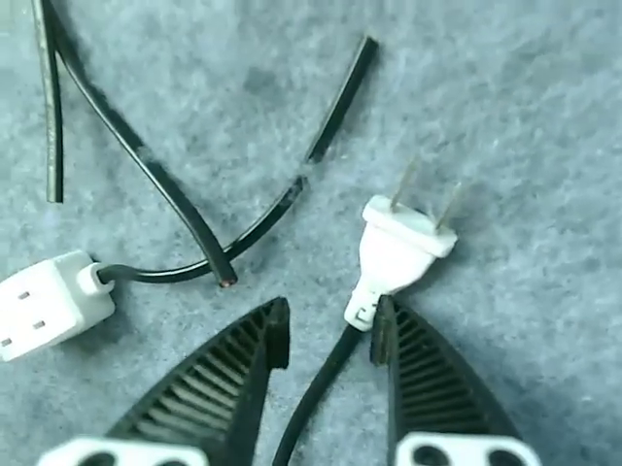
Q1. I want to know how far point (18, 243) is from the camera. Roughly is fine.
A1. roughly 18cm

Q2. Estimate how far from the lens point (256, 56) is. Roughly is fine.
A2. roughly 12cm

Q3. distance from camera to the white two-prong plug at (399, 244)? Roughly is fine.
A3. roughly 11cm

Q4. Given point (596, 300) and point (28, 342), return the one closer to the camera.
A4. point (596, 300)

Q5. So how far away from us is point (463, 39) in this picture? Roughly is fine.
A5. roughly 10cm

